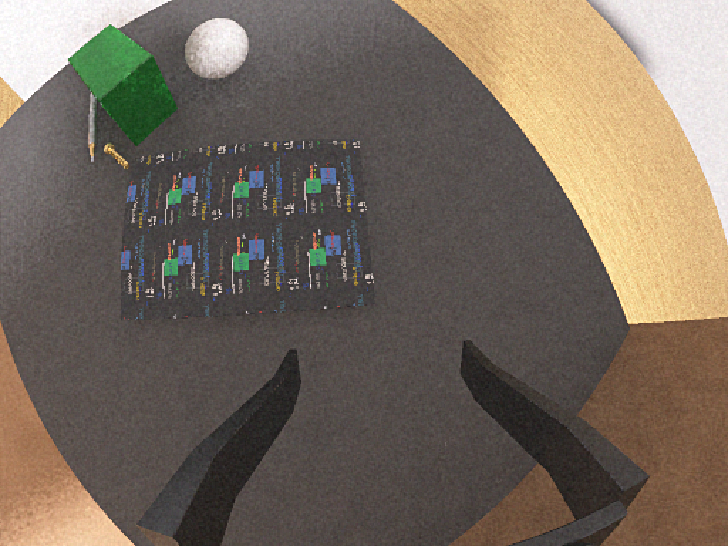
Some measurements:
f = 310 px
What is the depth value of the bolt at pixel column 115, row 155? -> 215 millimetres.
Let me know whether the pen at pixel column 93, row 125 is farther from the camera than 500 millimetres. Yes or no? -> No.
depth from camera for the book at pixel column 246, row 231 -> 231 millimetres.
Which has the lower depth value, the ball at pixel column 216, row 49 or the block at pixel column 124, row 83? -> The block.
Report the point-to-point distance between the ball at pixel column 216, row 49 and the block at pixel column 124, row 83. -> 90 millimetres.
Tell me how far into the scene the surface at column 322, row 532 sits, measured from the camera. -> 213 millimetres.
Could you figure out which of the surface at column 138, row 41 and the surface at column 135, row 290 is farther away? -> The surface at column 138, row 41.
